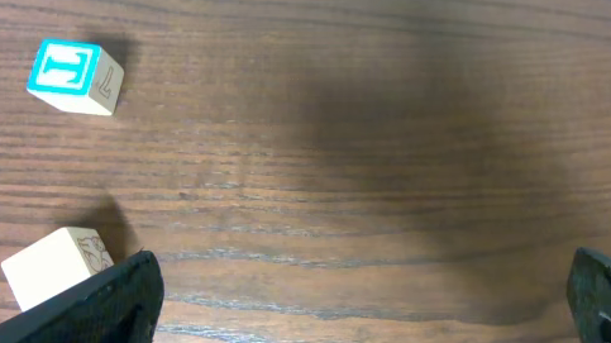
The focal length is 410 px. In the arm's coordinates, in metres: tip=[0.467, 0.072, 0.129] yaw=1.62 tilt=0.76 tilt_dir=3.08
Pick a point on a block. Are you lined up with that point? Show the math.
Block: pixel (77, 75)
Going straight down, the gripper lands at: (331, 281)
Error right in the image ≈ -0.135 m
Error up in the image ≈ 0.101 m
Image right, in the arm's axes = (cos(yaw), sin(yaw)) = (cos(1.62), sin(1.62)) = (-0.049, 0.999)
Image up, in the arm's axes = (-sin(yaw), cos(yaw)) = (-0.999, -0.049)
Move = error right × image right + error up × image up = -0.135 × (-0.049, 0.999) + 0.101 × (-0.999, -0.049) = (-0.094, -0.140) m
Target = tip + move = (0.467, 0.072) + (-0.094, -0.140) = (0.373, -0.068) m
Length of the move = √((-0.094)² + (-0.140)²) = 0.169 m
Lined up (within 0.02 m)? 0.169 ≥ 0.02, so no
